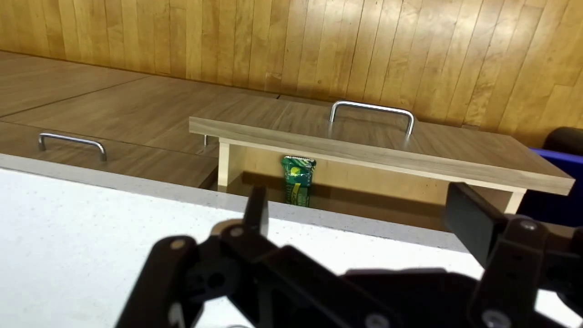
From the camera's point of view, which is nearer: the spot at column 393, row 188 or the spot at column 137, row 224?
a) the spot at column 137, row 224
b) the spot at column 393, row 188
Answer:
a
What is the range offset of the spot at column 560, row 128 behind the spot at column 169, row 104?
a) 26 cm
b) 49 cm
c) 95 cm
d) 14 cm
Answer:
a
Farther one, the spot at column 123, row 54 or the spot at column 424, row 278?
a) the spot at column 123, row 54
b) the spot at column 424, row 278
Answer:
a
